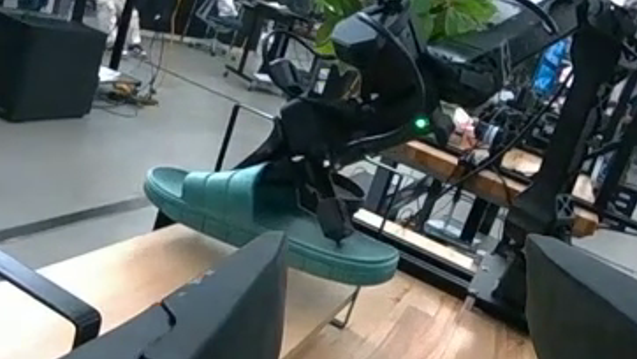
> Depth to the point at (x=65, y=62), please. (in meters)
3.786
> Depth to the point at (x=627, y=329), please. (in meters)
0.067
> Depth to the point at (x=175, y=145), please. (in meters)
4.300
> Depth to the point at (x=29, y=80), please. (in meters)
3.613
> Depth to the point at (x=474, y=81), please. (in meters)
0.495
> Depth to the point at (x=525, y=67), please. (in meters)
0.583
